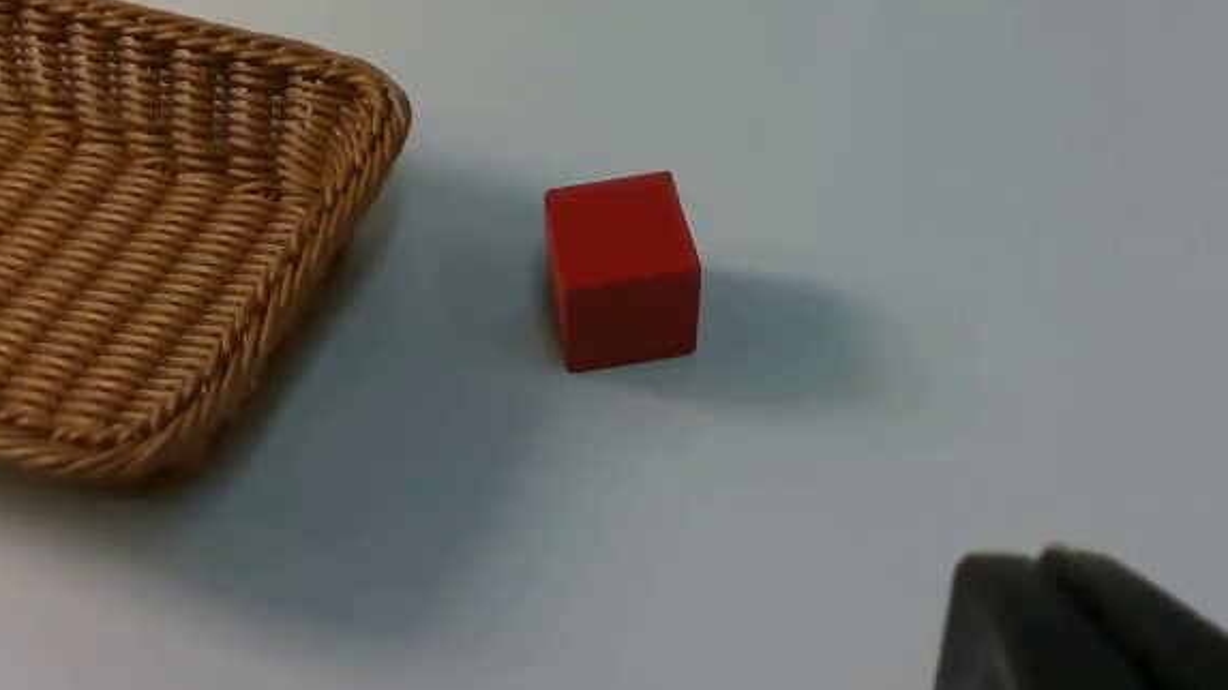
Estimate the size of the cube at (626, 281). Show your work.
Real span ~ 6.8 cm
Edge pixels: (610, 182), (639, 361)
Span in the image = sqrt((639 - 610)**2 + (361 - 182)**2) = 181 px
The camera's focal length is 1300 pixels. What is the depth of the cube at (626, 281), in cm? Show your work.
Distance from the camera = focal length * real span / span in the image = 1300 * 6.8 / 181 = 48.8 cm
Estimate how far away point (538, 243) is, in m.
0.540
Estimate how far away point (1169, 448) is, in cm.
46.1
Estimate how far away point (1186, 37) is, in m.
0.611
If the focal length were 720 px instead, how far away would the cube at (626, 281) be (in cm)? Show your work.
Distance from the camera = focal length * real span / span in the image = 720 * 6.8 / 181 = 27.0 cm
